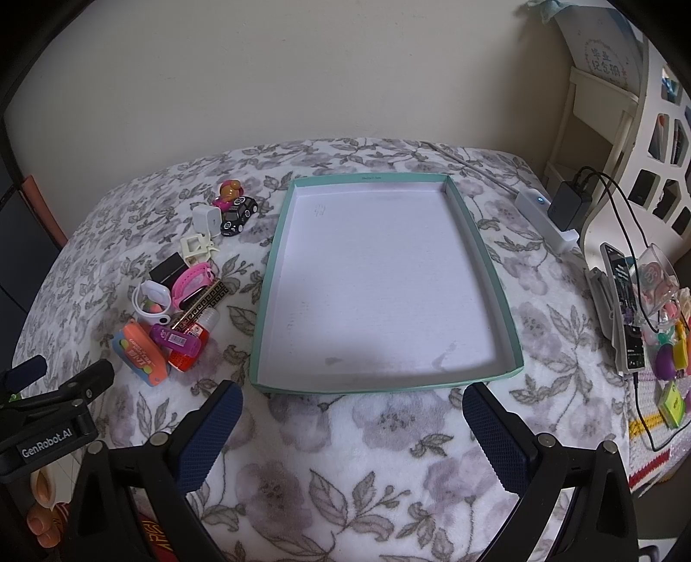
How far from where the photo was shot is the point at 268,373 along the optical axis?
0.228 m

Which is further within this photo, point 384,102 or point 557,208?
point 384,102

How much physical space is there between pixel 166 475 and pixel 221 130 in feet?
2.272

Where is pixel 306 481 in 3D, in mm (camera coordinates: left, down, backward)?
(35, 141, -177)

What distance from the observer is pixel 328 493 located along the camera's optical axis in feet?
0.561

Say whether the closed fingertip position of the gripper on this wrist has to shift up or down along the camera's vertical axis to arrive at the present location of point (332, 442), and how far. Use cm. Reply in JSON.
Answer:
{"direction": "down", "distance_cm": 7.5}

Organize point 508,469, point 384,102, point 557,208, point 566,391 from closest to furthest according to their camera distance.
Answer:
1. point 508,469
2. point 566,391
3. point 557,208
4. point 384,102

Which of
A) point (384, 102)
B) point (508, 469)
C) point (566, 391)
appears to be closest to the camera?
point (508, 469)

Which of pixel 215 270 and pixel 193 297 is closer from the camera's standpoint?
pixel 193 297

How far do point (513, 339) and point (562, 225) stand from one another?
0.699 feet

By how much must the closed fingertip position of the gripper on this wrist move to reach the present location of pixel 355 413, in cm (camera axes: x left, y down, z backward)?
(-0.3, 5.3, -7.8)

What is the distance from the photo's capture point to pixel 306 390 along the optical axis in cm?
19.6

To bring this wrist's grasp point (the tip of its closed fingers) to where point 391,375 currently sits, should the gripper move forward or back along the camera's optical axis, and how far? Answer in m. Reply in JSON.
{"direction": "forward", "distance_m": 0.092}

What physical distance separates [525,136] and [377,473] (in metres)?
0.686

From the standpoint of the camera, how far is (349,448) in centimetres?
19.2

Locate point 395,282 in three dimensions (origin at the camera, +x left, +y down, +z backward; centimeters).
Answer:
(-4.7, -2.3, -27.3)

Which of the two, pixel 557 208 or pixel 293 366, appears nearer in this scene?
pixel 293 366

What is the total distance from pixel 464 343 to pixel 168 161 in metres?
0.825

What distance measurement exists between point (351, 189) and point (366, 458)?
0.340 meters

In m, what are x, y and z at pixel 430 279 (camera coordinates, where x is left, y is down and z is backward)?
(-0.085, -0.027, -0.273)

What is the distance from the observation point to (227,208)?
356 mm

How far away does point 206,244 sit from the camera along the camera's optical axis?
30.4cm

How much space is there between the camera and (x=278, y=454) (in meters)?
0.190

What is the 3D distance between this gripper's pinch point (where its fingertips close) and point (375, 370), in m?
0.100

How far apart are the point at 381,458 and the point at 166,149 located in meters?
0.839

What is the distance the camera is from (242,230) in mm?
343

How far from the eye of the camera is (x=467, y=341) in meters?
0.232
